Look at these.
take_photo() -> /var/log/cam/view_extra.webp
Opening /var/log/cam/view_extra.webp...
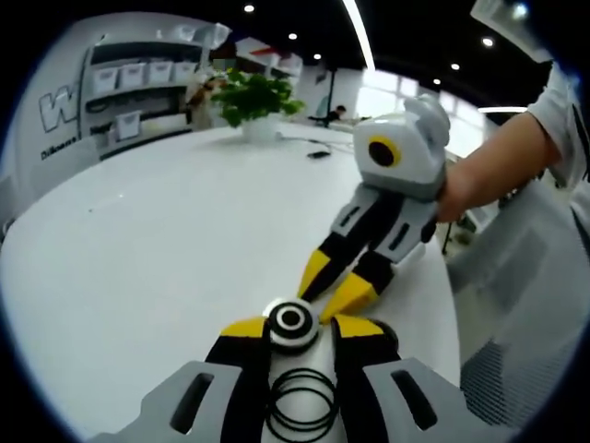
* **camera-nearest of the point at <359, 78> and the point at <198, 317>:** the point at <198, 317>
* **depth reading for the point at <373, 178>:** 166 millimeters
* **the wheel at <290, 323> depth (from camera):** 126 millimeters
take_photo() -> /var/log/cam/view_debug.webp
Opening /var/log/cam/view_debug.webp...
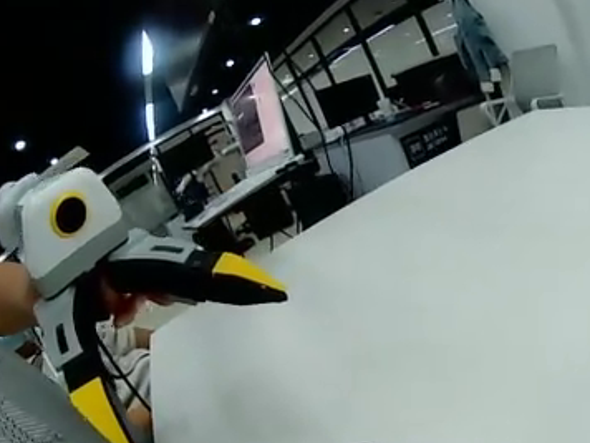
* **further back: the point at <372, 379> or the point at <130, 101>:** the point at <130, 101>
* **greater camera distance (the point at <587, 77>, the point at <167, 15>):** the point at <587, 77>
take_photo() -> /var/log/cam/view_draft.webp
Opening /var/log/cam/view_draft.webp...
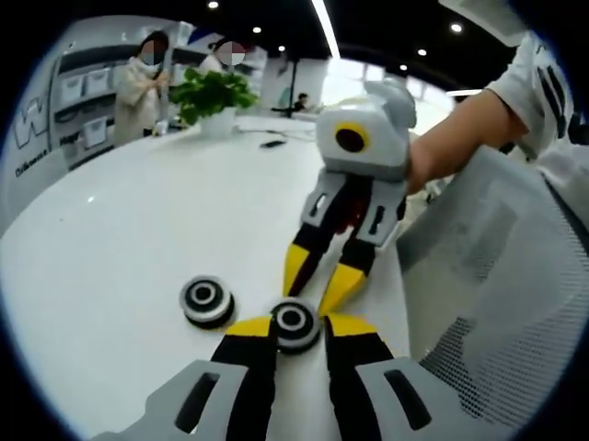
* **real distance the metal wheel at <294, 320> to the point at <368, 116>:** 153 millimeters
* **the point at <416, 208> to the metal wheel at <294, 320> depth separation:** 1963 millimeters
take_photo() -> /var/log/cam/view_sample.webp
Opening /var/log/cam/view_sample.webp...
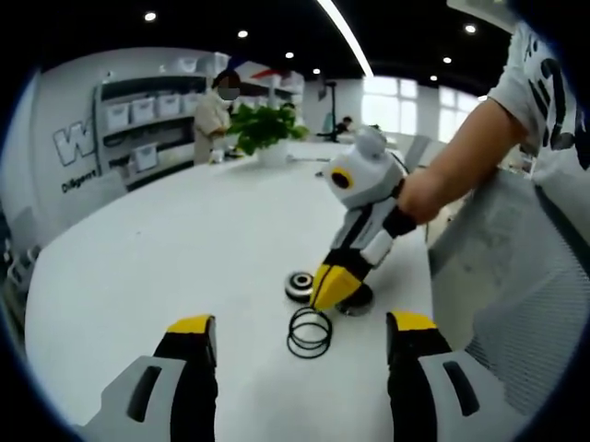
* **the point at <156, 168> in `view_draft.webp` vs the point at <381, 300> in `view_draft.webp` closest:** the point at <381, 300> in `view_draft.webp`
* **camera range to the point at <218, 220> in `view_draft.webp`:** 239 millimeters
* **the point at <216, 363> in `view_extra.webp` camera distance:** 63 millimeters
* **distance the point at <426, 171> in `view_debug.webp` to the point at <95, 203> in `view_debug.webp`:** 607 millimeters
